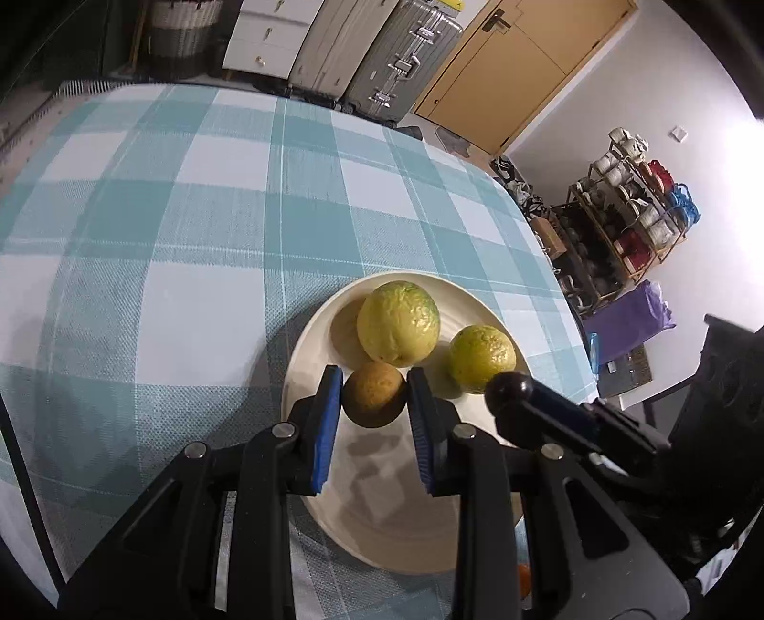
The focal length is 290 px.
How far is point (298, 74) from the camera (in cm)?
107.3
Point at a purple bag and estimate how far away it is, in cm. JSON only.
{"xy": [614, 325], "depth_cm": 113.7}
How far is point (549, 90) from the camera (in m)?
1.568
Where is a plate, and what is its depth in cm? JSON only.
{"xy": [375, 509], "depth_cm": 13.4}
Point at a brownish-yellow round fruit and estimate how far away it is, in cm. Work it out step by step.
Position in the image: (375, 390)
Edges: (346, 414), (402, 376)
Span in the image = √((402 - 346)² + (414 - 376)²) = 68 px
Physical span ≈ 2.8 cm
Distance = focal length × physical span / span in the image = 290 × 2.8 / 68 = 11.9 cm
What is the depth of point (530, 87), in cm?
157.2
